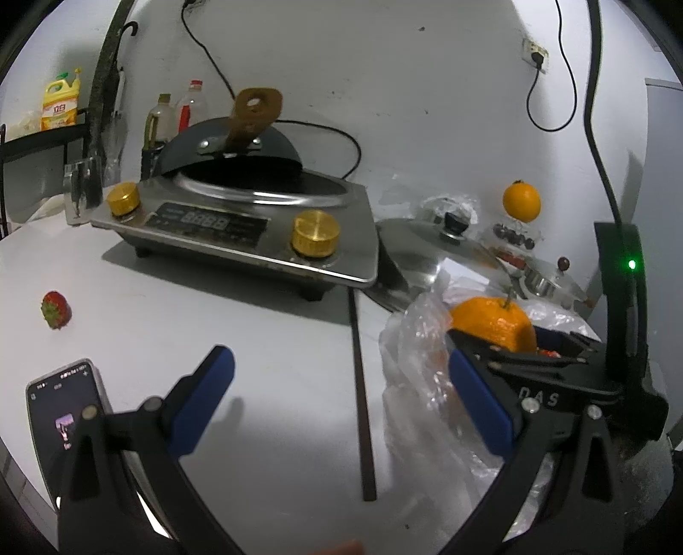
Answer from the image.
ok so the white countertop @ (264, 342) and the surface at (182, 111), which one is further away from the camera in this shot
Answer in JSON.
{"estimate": "surface at (182, 111)"}
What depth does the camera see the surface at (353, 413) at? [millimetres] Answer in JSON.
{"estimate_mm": 165}
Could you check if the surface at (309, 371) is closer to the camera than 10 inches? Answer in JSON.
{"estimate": true}
